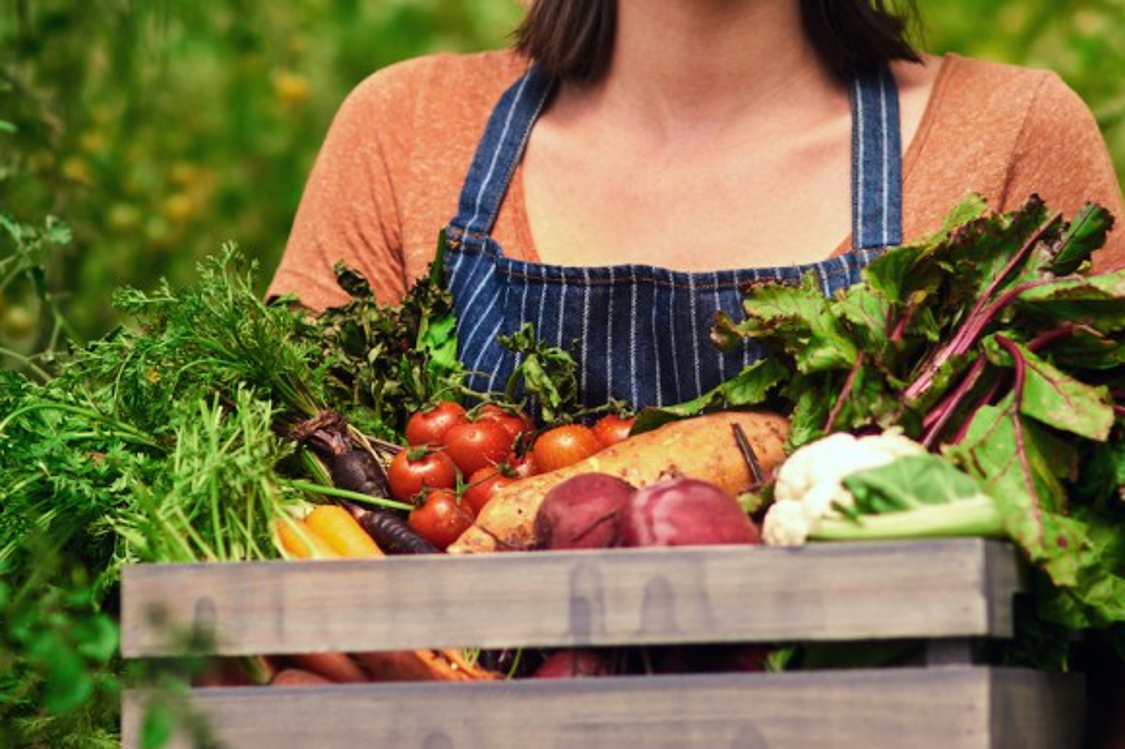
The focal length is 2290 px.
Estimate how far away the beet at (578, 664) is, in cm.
178.0
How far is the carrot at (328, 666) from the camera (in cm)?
183.3
